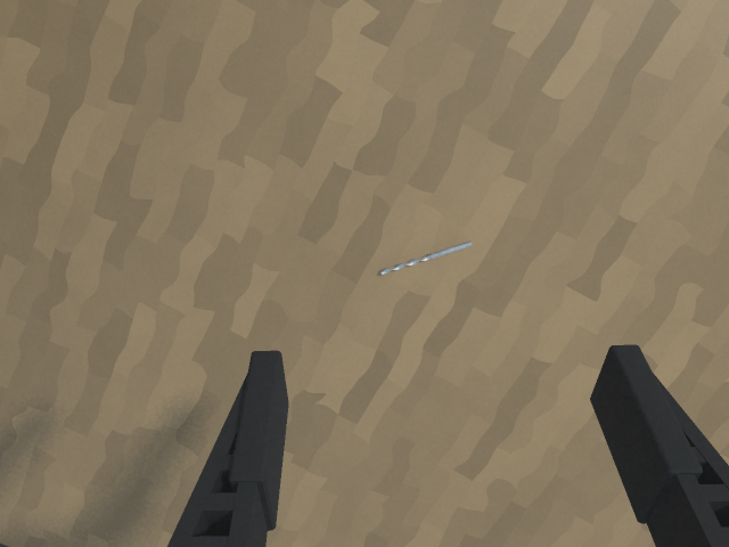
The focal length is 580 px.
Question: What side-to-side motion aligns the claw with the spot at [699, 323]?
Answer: right by 6 inches

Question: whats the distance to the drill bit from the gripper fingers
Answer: approximately 7 inches

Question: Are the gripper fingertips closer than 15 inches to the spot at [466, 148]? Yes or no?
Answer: yes

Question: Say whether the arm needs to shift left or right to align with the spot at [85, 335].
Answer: left

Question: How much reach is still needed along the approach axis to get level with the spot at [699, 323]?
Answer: approximately 5 inches

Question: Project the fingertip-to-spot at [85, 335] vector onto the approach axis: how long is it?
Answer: approximately 6 inches

